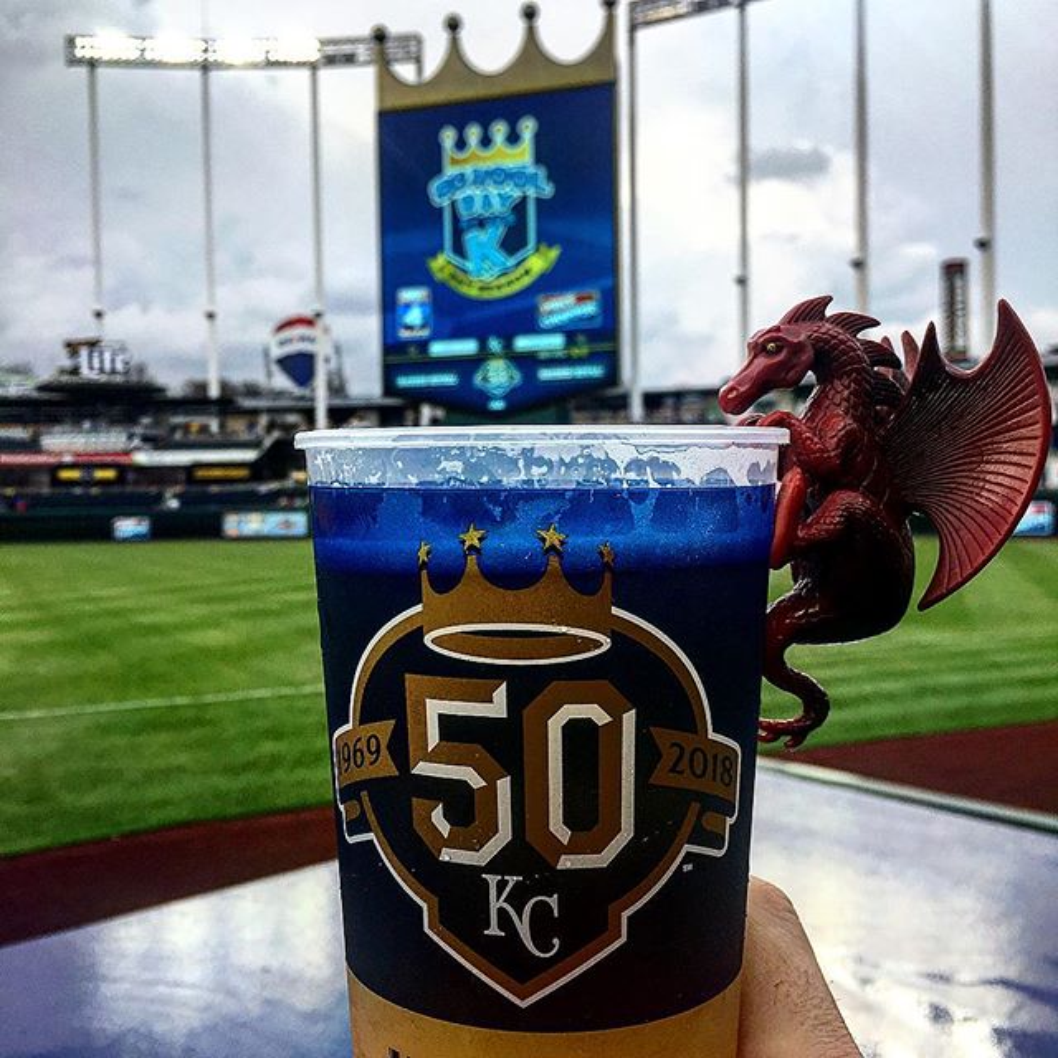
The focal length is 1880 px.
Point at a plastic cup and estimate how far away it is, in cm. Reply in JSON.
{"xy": [541, 729], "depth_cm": 34.9}
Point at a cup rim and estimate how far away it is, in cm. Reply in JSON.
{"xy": [538, 433], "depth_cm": 34.9}
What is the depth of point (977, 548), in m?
0.465
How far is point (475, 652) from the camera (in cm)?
34.9
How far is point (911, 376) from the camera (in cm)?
46.8
